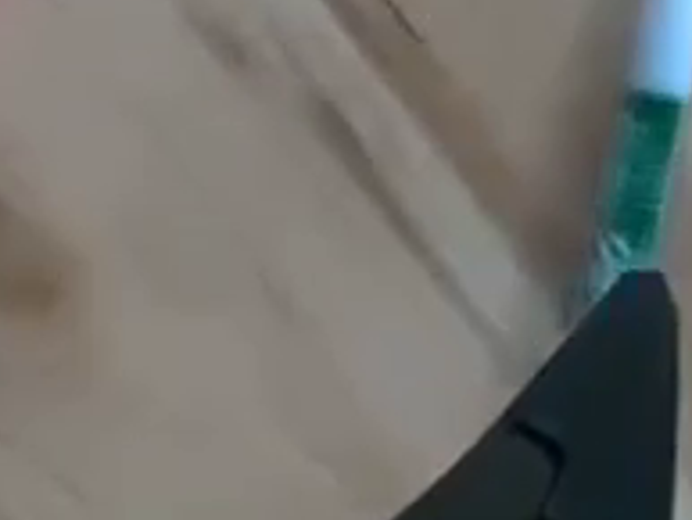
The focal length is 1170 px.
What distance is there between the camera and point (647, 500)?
64mm

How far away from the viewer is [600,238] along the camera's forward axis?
0.176 metres

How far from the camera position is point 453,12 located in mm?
176

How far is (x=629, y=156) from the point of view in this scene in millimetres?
171

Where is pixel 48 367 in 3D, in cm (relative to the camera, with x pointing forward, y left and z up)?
(19.5, 4.4, -1.6)

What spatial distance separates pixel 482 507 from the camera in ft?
0.212

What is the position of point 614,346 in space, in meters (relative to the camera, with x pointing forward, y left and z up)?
(0.085, -0.020, -0.006)

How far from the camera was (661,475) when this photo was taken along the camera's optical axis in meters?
0.068

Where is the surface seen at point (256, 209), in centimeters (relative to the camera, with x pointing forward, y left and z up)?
(18.6, 1.3, 0.8)

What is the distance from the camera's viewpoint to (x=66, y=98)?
0.607ft

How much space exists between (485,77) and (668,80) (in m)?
0.028

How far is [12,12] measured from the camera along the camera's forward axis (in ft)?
0.599

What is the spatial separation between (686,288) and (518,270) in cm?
2.7

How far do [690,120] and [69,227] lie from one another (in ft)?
0.317

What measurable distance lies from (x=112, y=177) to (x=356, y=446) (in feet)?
0.185

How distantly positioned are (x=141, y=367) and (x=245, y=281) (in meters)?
0.021

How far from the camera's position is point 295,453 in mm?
195

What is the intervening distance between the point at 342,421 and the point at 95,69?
0.066 meters
